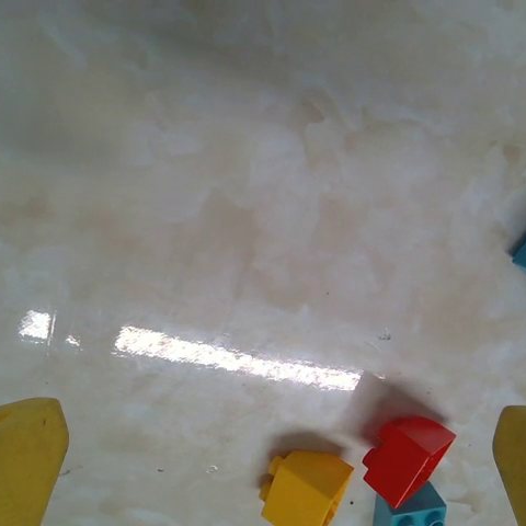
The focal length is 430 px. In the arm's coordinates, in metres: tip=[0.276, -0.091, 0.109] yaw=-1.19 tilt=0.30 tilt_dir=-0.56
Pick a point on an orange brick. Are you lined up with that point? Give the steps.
Orange brick: at (306, 489)
Spot straight below the gripper: (225, 285)
Offset right in the image ≈ 0.030 m
Offset up in the image ≈ -0.094 m
Image right, in the arm's axes = (cos(yaw), sin(yaw)) = (cos(-1.19), sin(-1.19)) = (0.372, -0.928)
Image up, in the arm's axes = (-sin(yaw), cos(yaw)) = (0.928, 0.372)
Move = offset right × image right + offset up × image up = 0.030 × (0.372, -0.928) + (-0.094) × (0.928, 0.372) = (-0.076, -0.063) m
New position = tip + move = (0.276, -0.091) + (-0.076, -0.063) = (0.200, -0.154) m
Distance to move = √((-0.076)² + (-0.063)²) = 0.099 m
Lined up (within 0.02 m)? 0.099 ≥ 0.02, so no
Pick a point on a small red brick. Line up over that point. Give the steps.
Small red brick: at (406, 458)
Spot straight below the gripper: (225, 285)
Offset right in the image ≈ 0.076 m
Offset up in the image ≈ -0.080 m
Image right, in the arm's axes = (cos(yaw), sin(yaw)) = (cos(-1.19), sin(-1.19)) = (0.372, -0.928)
Image up, in the arm's axes = (-sin(yaw), cos(yaw)) = (0.928, 0.372)
Move = offset right × image right + offset up × image up = 0.076 × (0.372, -0.928) + (-0.080) × (0.928, 0.372) = (-0.046, -0.100) m
New position = tip + move = (0.276, -0.091) + (-0.046, -0.100) = (0.230, -0.191) m
Distance to move = √((-0.046)² + (-0.100)²) = 0.110 m
Lined up before moving (within 0.02 m)? 0.110 ≥ 0.02, so no
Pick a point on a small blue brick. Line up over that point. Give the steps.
Small blue brick: at (411, 510)
Spot straight below the gripper: (225, 285)
Offset right in the image ≈ 0.090 m
Offset up in the image ≈ -0.124 m
Image right, in the arm's axes = (cos(yaw), sin(yaw)) = (cos(-1.19), sin(-1.19)) = (0.372, -0.928)
Image up, in the arm's axes = (-sin(yaw), cos(yaw)) = (0.928, 0.372)
Move = offset right × image right + offset up × image up = 0.090 × (0.372, -0.928) + (-0.124) × (0.928, 0.372) = (-0.082, -0.130) m
New position = tip + move = (0.276, -0.091) + (-0.082, -0.130) = (0.194, -0.221) m
Distance to move = √((-0.082)² + (-0.130)²) = 0.154 m
Lined up before moving (within 0.02 m)? 0.154 ≥ 0.02, so no
